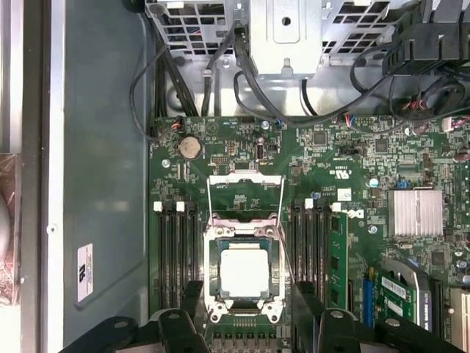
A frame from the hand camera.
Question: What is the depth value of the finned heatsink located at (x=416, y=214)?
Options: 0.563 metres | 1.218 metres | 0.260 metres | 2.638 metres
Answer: 0.260 metres

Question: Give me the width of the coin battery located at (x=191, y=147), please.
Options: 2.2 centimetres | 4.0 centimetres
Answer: 2.2 centimetres

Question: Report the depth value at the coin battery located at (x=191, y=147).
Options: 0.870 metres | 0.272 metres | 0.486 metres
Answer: 0.272 metres

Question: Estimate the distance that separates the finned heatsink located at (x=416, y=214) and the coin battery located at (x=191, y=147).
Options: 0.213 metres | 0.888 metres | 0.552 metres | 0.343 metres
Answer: 0.213 metres

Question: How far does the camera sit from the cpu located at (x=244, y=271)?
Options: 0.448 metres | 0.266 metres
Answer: 0.266 metres

